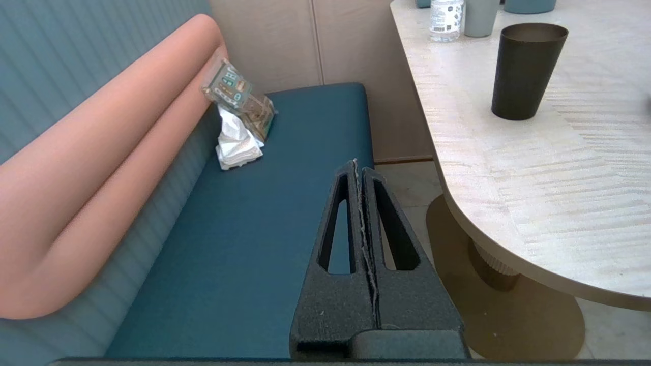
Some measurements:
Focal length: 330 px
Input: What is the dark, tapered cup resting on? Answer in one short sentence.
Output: The dark cup is on the pale table with the rounded edge.
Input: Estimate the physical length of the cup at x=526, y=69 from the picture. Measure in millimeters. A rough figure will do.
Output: 133mm.
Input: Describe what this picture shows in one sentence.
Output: A black gripper points toward a padded bench with a crumpled white item and a clear packet on it, beside a light table holding cups and a bottle.
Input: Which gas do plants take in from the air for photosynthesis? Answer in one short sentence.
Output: Plants take in carbon dioxide for photosynthesis.
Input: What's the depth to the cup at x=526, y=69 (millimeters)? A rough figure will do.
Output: 437mm.
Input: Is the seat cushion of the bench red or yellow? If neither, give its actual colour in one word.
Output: Blue
